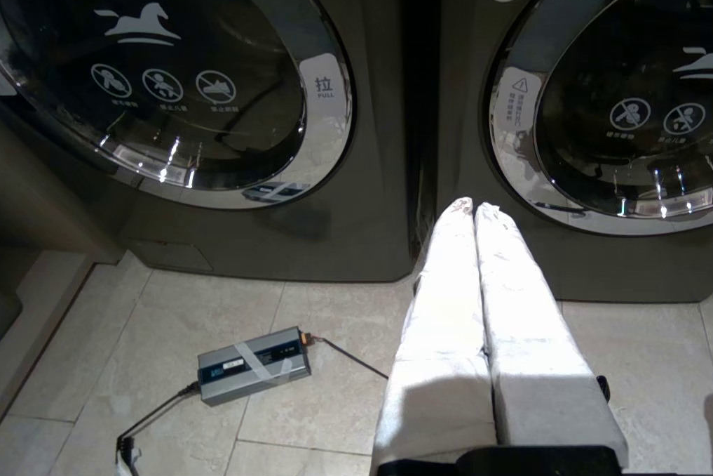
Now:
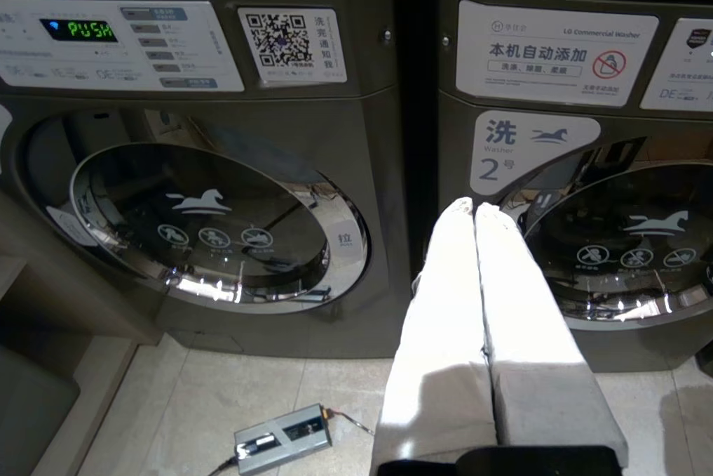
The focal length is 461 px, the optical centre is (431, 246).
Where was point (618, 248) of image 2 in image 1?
[663, 101]
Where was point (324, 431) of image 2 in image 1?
[302, 357]
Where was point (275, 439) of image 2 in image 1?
[245, 363]
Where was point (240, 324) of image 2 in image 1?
[206, 226]
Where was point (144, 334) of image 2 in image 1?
[101, 250]
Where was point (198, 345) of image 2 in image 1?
[163, 265]
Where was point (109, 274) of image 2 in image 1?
[43, 149]
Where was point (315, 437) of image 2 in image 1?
[290, 362]
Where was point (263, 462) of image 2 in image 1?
[229, 388]
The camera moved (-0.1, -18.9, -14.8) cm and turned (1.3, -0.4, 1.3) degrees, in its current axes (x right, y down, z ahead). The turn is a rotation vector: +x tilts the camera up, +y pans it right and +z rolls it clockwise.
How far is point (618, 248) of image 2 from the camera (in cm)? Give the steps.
In image 1: (663, 101)
Lens distortion: small
Corrected for the turn = (663, 101) rotated by (-1.3, 0.4, -1.3) degrees = (662, 107)
Shift in y = 107 - 248 = -141 px
Pixels from centre = 107 - 246 = -139 px
Depth = (focal length * move down - pixels from centre * move ahead) / shift = (461 * (-18.9) - (-139) * (-14.8)) / (-141) = (-8712.9 - 2057.2) / (-141) = -10770.1 / (-141) = 76.4 cm
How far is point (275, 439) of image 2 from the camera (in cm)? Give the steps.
In image 1: (245, 363)
Lens distortion: small
Corrected for the turn = (245, 363) rotated by (-1.3, 0.4, -1.3) degrees = (250, 378)
Shift in y = 378 - 439 = -61 px
Pixels from centre = 378 - 246 = 132 px
Depth = (focal length * move down - pixels from centre * move ahead) / shift = (461 * (-18.9) - 132 * (-14.8)) / (-61) = (-8712.9 - (-1953.6)) / (-61) = -6759.3 / (-61) = 110.8 cm
